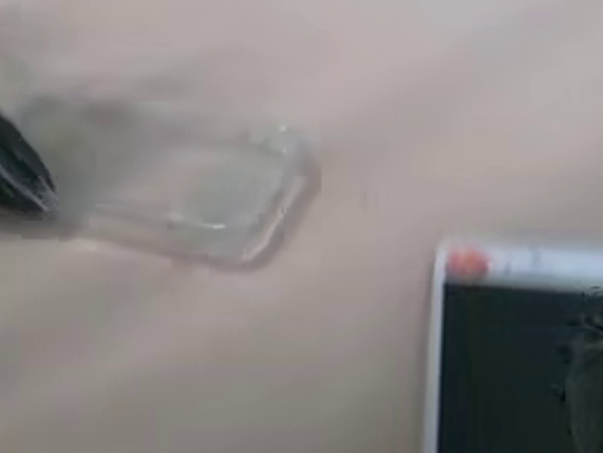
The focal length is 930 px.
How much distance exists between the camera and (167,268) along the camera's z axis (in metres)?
0.279

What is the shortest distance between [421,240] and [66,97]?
0.145 meters

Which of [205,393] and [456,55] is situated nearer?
[205,393]

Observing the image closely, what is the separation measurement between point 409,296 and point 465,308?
1.9cm

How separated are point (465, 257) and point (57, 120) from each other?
5.99 inches

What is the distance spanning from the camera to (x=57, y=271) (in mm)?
271

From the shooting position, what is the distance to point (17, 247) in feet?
0.914

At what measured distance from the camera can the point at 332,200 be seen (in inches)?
12.20

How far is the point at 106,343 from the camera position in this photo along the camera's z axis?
0.828 ft

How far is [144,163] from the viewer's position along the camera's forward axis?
312 millimetres

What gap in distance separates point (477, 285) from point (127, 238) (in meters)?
0.104

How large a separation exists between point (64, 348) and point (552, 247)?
14.5cm

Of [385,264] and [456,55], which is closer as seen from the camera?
[385,264]

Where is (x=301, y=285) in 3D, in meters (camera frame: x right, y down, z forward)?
(0.000, 0.018, 0.277)

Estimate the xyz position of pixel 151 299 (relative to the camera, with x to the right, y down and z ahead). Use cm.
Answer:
(-4.4, 2.1, 26.7)

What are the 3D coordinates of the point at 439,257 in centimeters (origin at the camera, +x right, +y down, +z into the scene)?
(4.0, 0.9, 28.2)

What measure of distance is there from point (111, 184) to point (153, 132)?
3.2 cm

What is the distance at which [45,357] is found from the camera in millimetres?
247

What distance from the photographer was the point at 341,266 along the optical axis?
0.284 m

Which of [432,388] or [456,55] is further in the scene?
[456,55]

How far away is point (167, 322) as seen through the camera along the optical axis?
26.0cm
